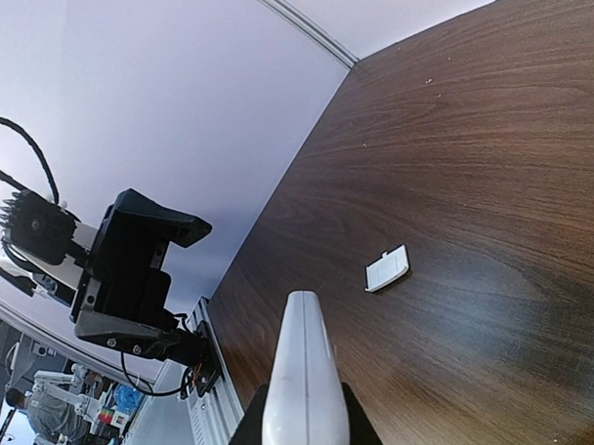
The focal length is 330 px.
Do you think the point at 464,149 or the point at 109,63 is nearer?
the point at 464,149

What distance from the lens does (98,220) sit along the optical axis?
64.2cm

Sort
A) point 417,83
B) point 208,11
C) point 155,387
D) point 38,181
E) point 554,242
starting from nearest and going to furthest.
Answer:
point 554,242 → point 417,83 → point 38,181 → point 208,11 → point 155,387

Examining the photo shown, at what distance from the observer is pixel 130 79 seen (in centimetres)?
63.2

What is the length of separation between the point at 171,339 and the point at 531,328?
0.750ft

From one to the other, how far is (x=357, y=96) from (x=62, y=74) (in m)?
0.663

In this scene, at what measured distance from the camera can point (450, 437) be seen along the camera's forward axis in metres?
0.171

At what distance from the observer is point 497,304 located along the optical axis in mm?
199

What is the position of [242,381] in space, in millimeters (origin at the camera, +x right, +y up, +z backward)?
(-75, -220, -421)

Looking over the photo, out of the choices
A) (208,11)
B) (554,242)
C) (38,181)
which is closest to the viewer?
(554,242)

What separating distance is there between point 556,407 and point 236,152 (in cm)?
72.7

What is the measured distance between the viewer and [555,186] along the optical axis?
0.646 ft

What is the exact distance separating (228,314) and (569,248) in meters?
0.543

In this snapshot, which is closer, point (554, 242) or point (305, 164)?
point (554, 242)

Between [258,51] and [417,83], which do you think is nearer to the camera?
[417,83]

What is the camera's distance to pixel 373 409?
0.773ft

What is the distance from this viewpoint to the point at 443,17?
1.649 feet

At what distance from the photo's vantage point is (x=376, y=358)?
26.6 cm

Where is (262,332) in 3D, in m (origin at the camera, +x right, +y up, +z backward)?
(-0.049, -0.156, -0.453)

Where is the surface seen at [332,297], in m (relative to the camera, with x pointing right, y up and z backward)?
(0.040, -0.084, -0.365)

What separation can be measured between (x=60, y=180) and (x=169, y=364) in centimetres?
50.1

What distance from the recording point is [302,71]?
777 mm

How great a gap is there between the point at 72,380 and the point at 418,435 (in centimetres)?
139.5
